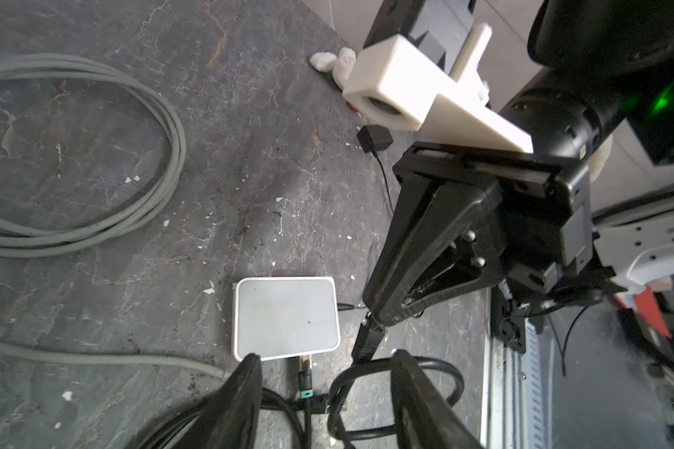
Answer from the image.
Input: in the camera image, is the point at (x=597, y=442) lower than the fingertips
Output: yes
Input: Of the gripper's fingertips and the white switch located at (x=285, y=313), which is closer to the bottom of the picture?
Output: the gripper's fingertips
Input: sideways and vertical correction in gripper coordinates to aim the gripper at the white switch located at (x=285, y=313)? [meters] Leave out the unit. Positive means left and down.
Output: +0.038, +0.102
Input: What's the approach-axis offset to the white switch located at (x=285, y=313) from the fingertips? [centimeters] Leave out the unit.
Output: 12.9
